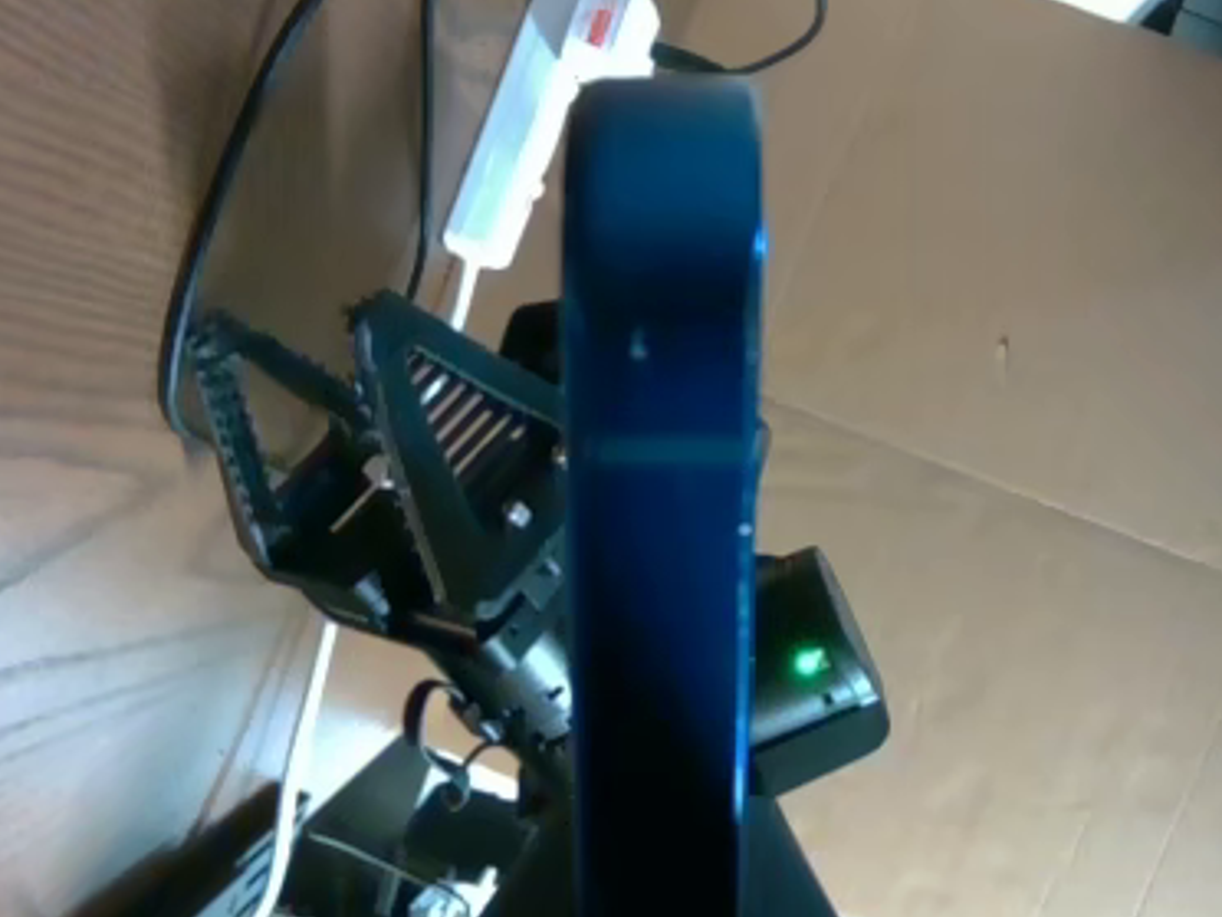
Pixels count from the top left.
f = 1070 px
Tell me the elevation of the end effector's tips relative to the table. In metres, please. 0.175
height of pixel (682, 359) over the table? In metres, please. 0.163
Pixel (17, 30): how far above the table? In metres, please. 0.000
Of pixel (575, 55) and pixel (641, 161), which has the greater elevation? pixel (641, 161)
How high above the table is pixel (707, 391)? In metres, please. 0.164
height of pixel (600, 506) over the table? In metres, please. 0.161
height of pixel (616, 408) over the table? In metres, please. 0.160
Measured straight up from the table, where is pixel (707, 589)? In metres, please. 0.169
